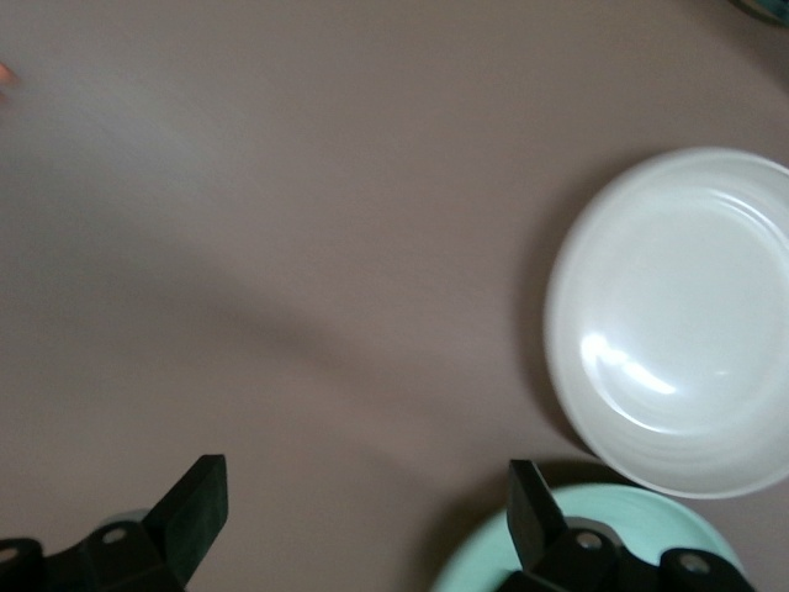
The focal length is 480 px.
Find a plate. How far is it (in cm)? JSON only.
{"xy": [667, 307], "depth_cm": 28.2}
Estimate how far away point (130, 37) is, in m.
0.246
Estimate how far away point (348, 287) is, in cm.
26.5
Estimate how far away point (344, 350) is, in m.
0.266
